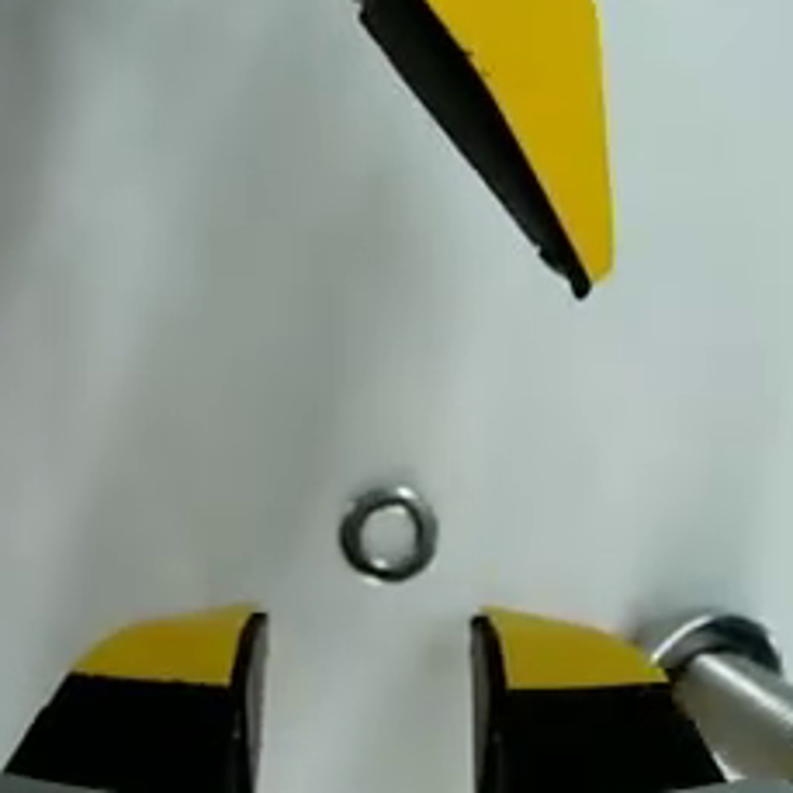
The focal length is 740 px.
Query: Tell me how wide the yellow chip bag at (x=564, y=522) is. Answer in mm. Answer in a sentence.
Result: I don't see the yellow chip bag anywhere in the frame.
